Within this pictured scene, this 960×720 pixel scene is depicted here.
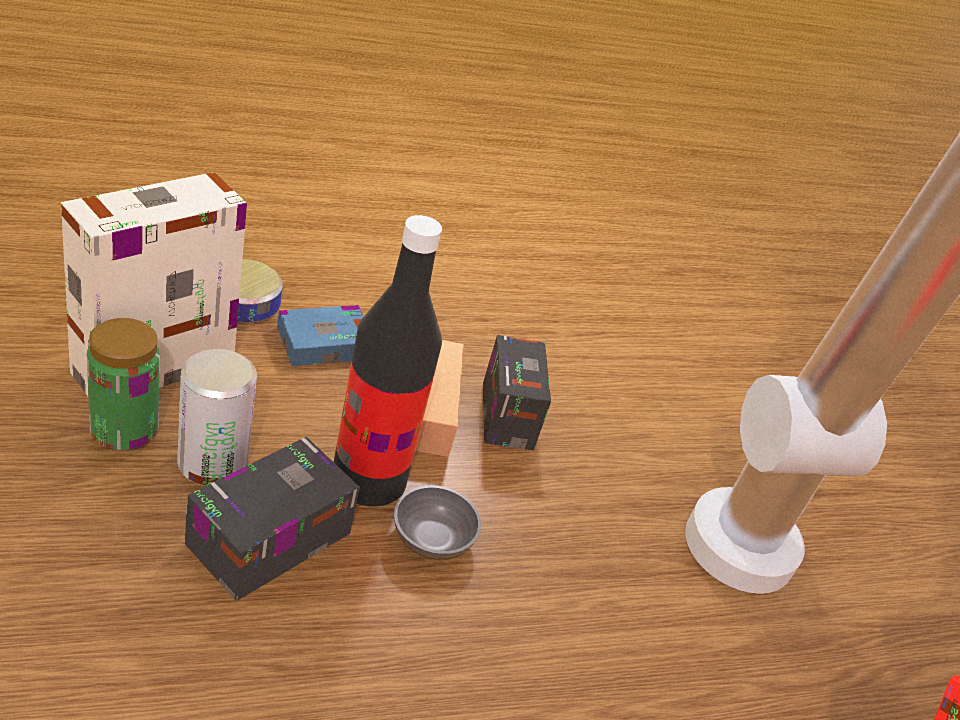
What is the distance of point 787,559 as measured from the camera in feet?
3.224

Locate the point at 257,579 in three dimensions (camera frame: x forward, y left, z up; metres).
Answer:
(0.852, 0.192, -0.189)

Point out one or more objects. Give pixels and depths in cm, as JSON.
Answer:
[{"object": "jar", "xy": [123, 383], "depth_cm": 88.9}, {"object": "can", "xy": [215, 415], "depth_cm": 87.5}]

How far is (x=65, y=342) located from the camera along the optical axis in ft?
3.424

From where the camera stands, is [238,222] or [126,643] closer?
[126,643]

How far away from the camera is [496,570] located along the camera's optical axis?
93.7 cm

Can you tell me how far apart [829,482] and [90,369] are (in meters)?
0.807

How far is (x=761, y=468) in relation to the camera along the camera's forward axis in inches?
35.62

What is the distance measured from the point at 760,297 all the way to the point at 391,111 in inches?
26.11

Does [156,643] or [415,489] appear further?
[415,489]

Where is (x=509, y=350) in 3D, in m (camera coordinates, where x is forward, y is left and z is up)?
(1.079, -0.032, 0.010)

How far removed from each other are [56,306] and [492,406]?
490 mm

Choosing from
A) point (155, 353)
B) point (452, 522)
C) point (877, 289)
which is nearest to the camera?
point (877, 289)

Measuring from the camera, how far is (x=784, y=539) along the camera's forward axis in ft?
3.228

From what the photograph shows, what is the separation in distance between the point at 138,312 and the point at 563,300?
57.1cm

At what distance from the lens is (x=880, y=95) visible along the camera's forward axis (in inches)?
86.91

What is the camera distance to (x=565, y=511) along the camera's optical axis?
1015 mm

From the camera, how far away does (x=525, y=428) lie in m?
1.052
